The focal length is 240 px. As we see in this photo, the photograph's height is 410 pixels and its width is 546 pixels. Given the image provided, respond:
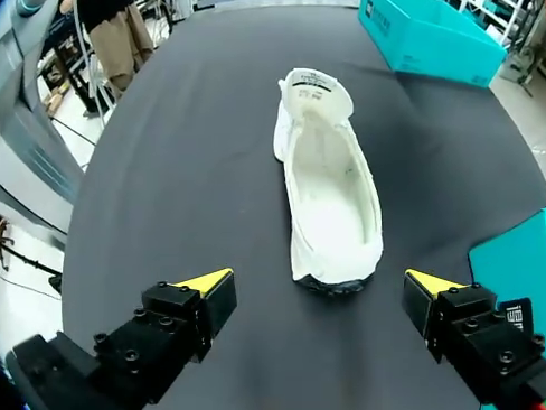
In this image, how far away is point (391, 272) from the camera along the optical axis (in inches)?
9.49

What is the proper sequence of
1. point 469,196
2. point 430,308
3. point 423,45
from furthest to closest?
point 423,45, point 469,196, point 430,308

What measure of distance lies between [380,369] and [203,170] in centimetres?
34.5

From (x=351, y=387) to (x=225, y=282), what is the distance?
0.21 m

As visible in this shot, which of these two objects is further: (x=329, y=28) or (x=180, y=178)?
(x=329, y=28)

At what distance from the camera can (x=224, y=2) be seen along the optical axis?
90.2 centimetres

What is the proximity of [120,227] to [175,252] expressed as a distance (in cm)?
11.6

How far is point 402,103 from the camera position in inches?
13.87

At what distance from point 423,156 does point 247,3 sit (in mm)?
898

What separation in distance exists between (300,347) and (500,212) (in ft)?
1.17

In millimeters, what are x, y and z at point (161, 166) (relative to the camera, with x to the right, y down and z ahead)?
(-182, -57, 347)

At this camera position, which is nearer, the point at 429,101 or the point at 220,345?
the point at 220,345

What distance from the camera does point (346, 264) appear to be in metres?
0.17

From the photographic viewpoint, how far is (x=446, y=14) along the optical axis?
1.341 ft

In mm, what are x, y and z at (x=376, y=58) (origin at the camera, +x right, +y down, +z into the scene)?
(222, -335, 423)

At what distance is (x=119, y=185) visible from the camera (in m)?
0.34

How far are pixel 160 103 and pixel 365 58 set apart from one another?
45.8cm

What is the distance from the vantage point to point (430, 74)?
0.38 meters

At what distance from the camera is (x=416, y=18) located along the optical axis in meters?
0.50

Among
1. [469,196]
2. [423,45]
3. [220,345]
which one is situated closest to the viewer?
[220,345]

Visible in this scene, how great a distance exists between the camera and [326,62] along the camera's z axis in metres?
0.42

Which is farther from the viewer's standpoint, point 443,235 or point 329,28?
point 329,28

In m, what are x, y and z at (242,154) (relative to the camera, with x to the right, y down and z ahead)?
(-0.046, -0.073, 0.336)
